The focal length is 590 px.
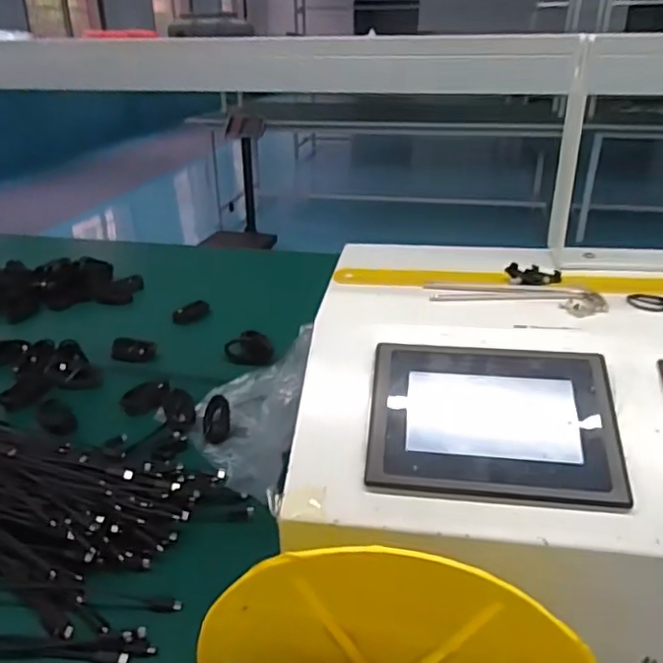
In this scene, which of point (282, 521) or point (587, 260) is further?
point (587, 260)

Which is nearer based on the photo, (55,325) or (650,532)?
(650,532)

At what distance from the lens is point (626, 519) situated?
0.303 meters

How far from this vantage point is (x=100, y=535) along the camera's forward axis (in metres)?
0.557

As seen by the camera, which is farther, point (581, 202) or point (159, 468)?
point (581, 202)

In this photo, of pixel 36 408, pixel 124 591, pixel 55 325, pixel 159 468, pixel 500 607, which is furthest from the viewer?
pixel 55 325

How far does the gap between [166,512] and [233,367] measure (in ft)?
1.161

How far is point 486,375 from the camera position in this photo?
35.9cm

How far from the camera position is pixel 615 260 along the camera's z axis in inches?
19.29

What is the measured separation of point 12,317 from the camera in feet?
3.320

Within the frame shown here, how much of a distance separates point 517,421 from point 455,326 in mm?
81

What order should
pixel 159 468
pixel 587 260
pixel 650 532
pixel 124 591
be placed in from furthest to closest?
pixel 159 468, pixel 124 591, pixel 587 260, pixel 650 532

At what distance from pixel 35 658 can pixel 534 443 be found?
44.2 centimetres

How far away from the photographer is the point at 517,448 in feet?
1.073

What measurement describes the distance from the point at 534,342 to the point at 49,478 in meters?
0.476

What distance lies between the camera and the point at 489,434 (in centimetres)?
33.4

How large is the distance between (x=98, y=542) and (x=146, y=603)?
0.074 m

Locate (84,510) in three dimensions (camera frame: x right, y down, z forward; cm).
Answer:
(-24.0, 17.4, 56.1)

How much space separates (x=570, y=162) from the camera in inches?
17.84

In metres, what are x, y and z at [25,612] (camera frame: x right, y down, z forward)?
(-0.270, 0.248, 0.508)

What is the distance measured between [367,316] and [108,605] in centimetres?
36.5

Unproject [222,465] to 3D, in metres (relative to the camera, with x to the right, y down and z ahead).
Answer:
(-0.131, 0.160, 0.696)

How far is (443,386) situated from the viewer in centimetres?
35.7
